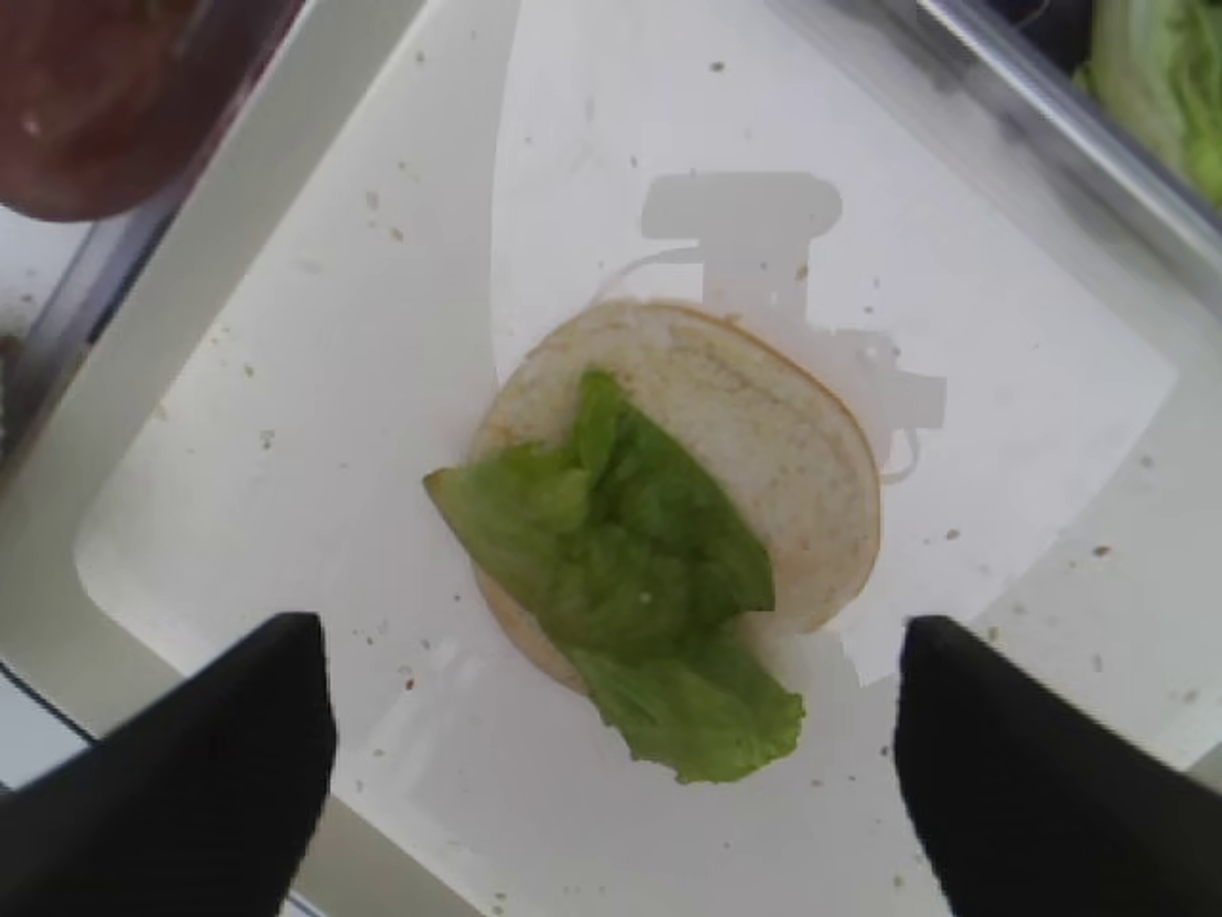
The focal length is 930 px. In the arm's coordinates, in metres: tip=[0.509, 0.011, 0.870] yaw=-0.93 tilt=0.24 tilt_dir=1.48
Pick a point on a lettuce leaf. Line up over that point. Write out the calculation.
Lettuce leaf: pixel (608, 533)
Spot straight below the gripper: (674, 517)
Offset right in the picture ≈ -0.012 m
Offset up in the picture ≈ -0.003 m
Picture right, in the arm's axes = (cos(yaw), sin(yaw)) = (cos(-0.93), sin(-0.93)) = (0.598, -0.802)
Picture up, in the arm's axes = (-sin(yaw), cos(yaw)) = (0.802, 0.598)
Move = offset right × picture right + offset up × picture up = -0.012 × (0.598, -0.802) + (-0.003) × (0.802, 0.598) = (-0.010, 0.008) m
Goal = tip + move = (0.509, 0.011) + (-0.010, 0.008) = (0.499, 0.019) m
Distance to move = √((-0.010)² + 0.008²) = 0.013 m
Lined up before moving (within 0.02 m)? 0.013 < 0.02, so yes
